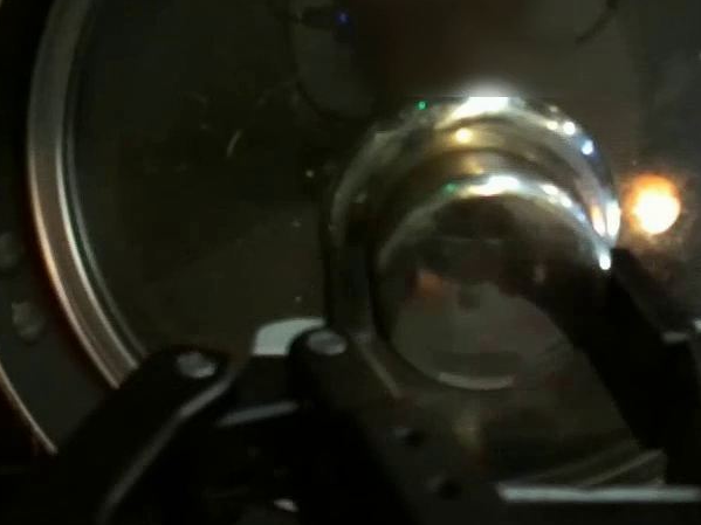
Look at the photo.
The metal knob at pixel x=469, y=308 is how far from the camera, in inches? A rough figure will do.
6 in.

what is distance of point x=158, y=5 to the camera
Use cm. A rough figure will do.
16 cm.

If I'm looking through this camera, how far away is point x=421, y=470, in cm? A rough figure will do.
9 cm.

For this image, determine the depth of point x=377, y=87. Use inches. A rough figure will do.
7 in.

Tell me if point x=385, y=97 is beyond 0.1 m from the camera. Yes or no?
Yes.

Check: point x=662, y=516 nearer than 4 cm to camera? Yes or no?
No.

